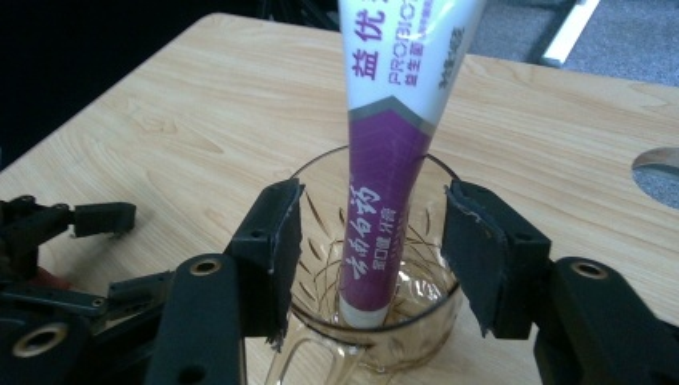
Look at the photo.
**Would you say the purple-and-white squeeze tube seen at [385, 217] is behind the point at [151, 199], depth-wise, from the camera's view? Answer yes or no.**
No.

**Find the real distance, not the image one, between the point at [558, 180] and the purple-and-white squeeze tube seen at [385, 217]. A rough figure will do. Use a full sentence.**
The estimated distance from the purple-and-white squeeze tube seen at [385, 217] to the point at [558, 180] is 187 millimeters.

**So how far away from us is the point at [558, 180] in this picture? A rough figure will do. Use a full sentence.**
The point at [558, 180] is at a depth of 231 millimeters.

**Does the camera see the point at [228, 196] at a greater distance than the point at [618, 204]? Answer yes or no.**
Yes.

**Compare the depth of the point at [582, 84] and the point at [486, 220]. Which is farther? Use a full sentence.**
Measured from the camera, the farther of the point at [582, 84] and the point at [486, 220] is the point at [582, 84].

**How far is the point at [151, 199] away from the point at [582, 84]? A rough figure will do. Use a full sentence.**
The vector from the point at [151, 199] to the point at [582, 84] has a length of 370 millimeters.

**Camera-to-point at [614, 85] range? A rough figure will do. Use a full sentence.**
The point at [614, 85] sits 267 millimeters from the camera.

